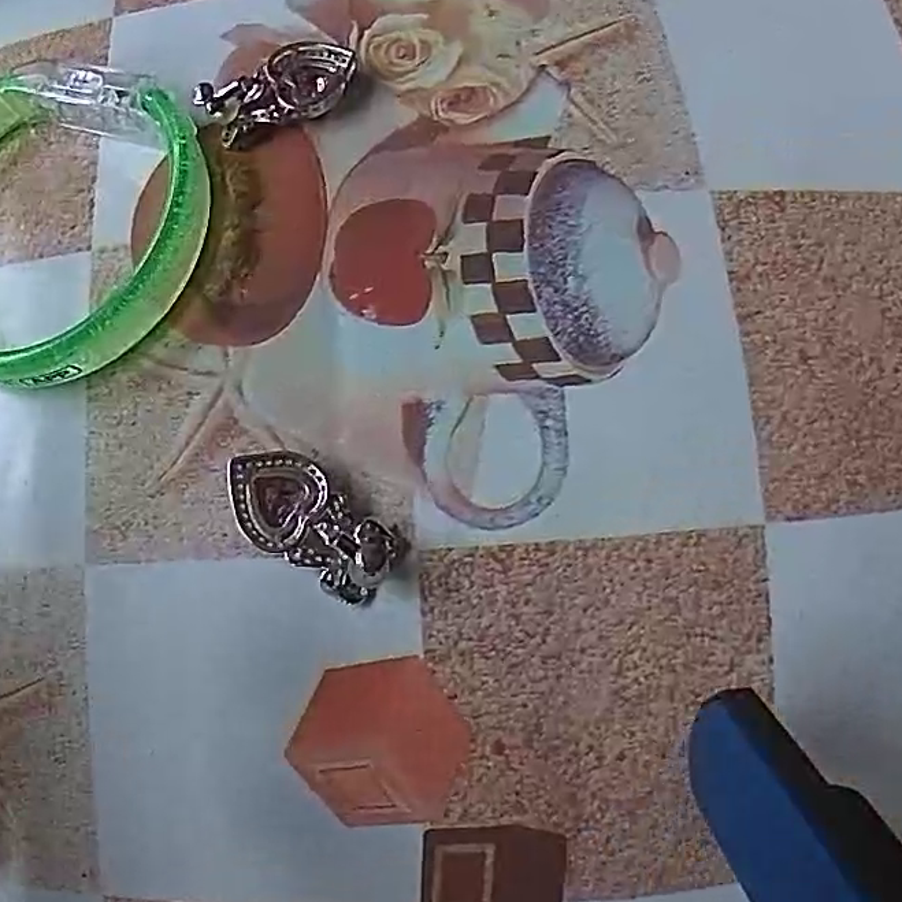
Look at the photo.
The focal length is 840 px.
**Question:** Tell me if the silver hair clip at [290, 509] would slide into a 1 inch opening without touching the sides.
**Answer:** yes

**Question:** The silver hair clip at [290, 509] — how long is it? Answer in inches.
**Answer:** 1.4 inches

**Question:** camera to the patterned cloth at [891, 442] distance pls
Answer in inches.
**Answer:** 5.3 inches

